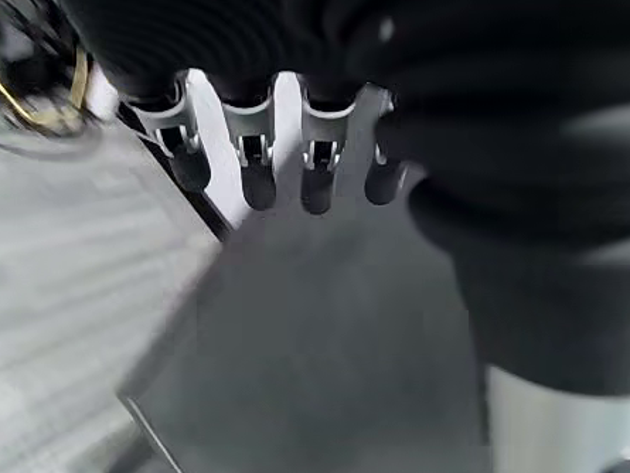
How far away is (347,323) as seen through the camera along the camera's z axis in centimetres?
25.2

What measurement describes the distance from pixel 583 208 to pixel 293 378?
0.818ft

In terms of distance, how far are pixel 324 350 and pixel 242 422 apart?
0.353ft

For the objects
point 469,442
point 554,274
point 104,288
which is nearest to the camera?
point 554,274

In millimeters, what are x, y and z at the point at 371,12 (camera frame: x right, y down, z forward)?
(7, -28, 58)

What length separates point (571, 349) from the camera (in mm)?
69

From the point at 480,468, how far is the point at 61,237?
0.738m

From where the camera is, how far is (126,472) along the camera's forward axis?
1.822ft

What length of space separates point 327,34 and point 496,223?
0.120ft

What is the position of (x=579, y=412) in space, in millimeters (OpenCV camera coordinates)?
(44, 29, 74)

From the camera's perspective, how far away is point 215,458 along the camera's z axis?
1.141 ft

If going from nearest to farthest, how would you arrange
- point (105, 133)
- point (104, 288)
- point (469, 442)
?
point (469, 442)
point (104, 288)
point (105, 133)

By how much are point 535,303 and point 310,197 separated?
0.371 feet

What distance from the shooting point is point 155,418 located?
384 mm

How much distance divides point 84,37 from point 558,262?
0.285 ft

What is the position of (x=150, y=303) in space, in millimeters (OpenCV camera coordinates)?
(-286, 118, 758)

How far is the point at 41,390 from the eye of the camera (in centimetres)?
57.5

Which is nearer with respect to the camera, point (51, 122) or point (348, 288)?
point (348, 288)

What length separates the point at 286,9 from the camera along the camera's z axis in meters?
0.066

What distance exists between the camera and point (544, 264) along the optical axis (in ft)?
0.208

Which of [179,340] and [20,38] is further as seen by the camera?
[20,38]

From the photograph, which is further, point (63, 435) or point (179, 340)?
point (63, 435)

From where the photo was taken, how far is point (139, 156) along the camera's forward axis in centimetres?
96.2
